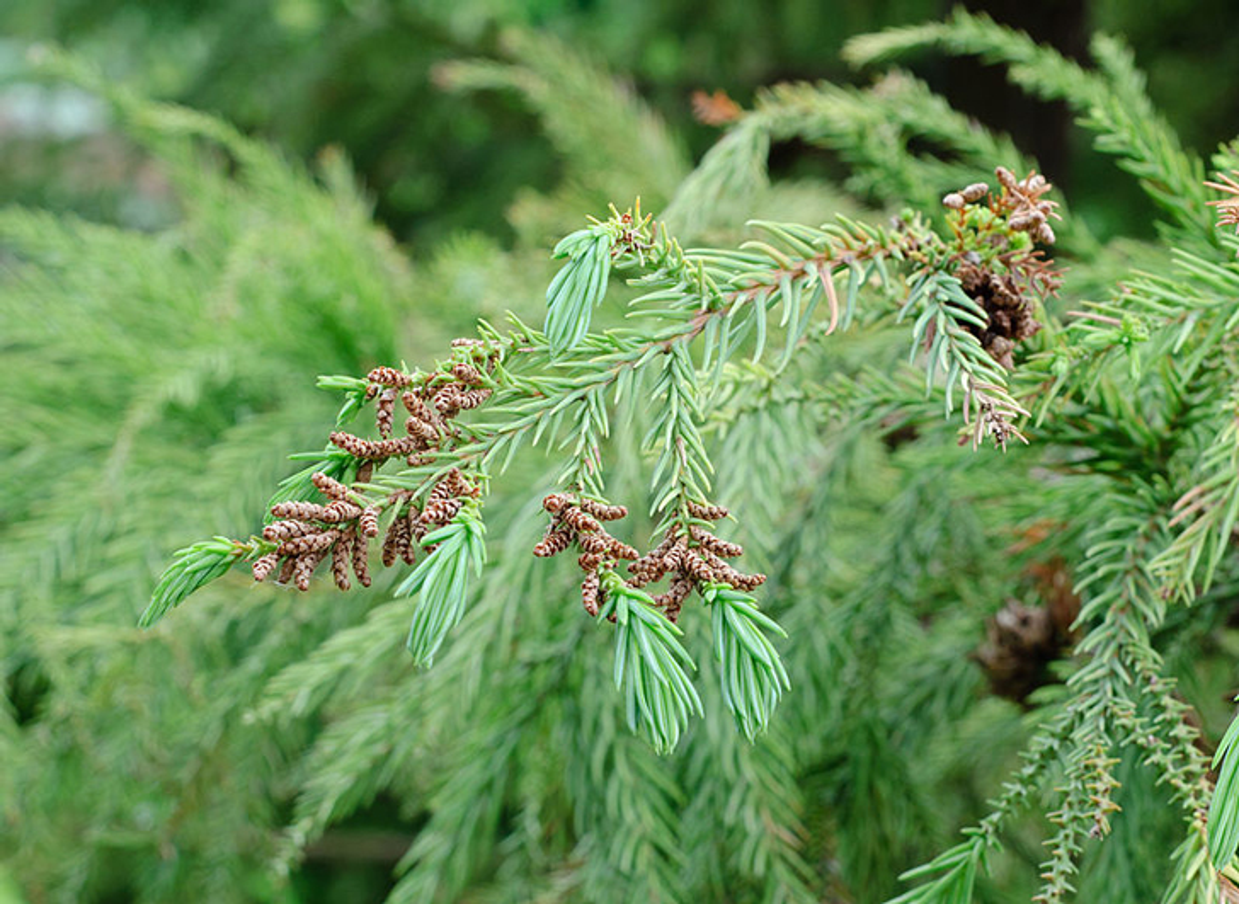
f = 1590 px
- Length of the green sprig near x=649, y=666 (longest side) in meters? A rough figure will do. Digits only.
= 0.02
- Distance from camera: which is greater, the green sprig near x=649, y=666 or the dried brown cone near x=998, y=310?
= dried brown cone
